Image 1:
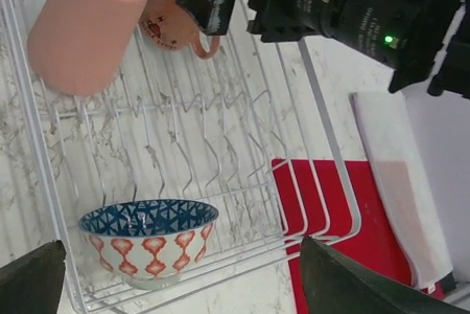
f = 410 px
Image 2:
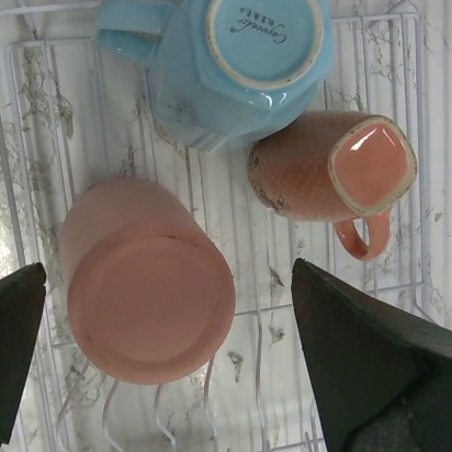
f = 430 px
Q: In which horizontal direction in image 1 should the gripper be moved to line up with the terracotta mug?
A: left
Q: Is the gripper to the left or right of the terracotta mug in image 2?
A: left
